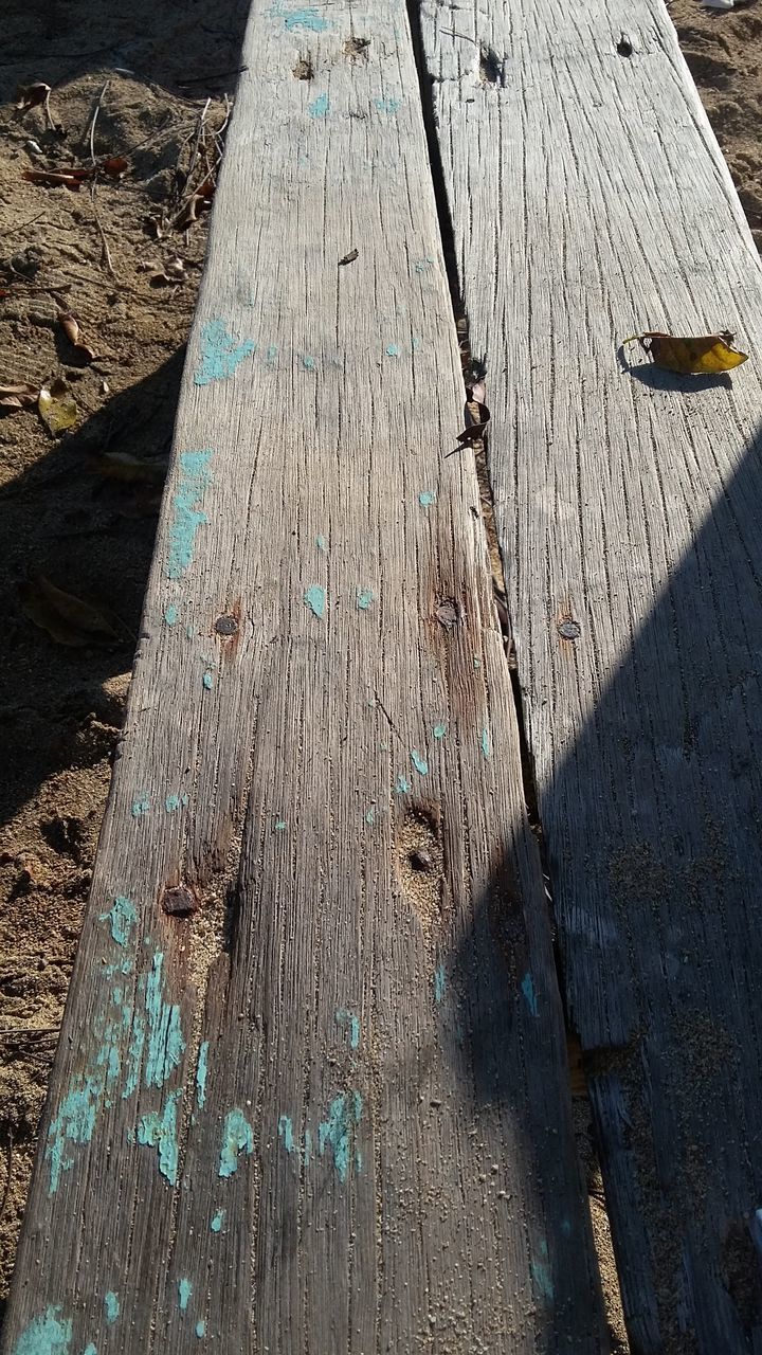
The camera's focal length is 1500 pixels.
(1) Tell me the distance between the yellow leaf at pixel (690,351) and the dried brown leaf at pixel (64,614). (Unit: centimeters) A rough figure will do. Spell it out.
Solution: Fifty-three centimetres.
(2) Checking: how far is the yellow leaf at pixel (690,351) from my camera right now in centimeters? A rough figure will do. Spell it out.
Solution: Seventy-three centimetres.
(3) Point (114,448) vs point (430,917): is the first one nearer the camera? Yes or no?
Solution: No.
